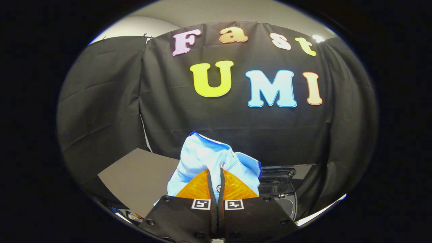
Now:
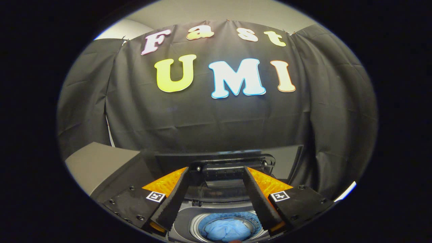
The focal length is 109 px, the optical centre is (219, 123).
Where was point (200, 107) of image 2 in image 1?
[237, 114]
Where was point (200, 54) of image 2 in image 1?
[236, 60]
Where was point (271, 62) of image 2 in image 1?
[303, 73]
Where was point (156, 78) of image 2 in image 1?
[193, 82]
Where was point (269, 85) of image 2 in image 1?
[299, 98]
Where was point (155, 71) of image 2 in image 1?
[191, 75]
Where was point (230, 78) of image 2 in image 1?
[266, 89]
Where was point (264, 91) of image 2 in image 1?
[295, 105]
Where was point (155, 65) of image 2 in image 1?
[191, 68]
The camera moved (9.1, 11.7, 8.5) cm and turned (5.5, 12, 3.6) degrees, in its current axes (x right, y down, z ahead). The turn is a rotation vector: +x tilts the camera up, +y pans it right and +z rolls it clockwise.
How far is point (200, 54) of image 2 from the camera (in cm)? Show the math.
Same point in image 1: (236, 60)
Lens distortion: too large to triangulate
Depth by eye ≈ 61.6 cm
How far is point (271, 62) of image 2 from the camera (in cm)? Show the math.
Same point in image 1: (303, 73)
Lens distortion: too large to triangulate
Depth by eye ≈ 59.6 cm
